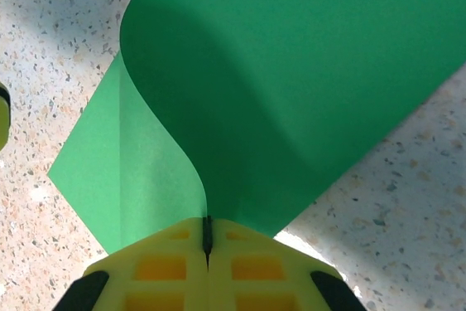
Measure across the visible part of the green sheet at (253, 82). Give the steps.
Actual span: about 12.3 cm
Endpoints: (102, 82), (441, 82)
Apparent span = 441 - 102 = 339 px
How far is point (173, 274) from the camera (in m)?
0.071
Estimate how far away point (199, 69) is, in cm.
11.8
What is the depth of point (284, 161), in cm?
10.8
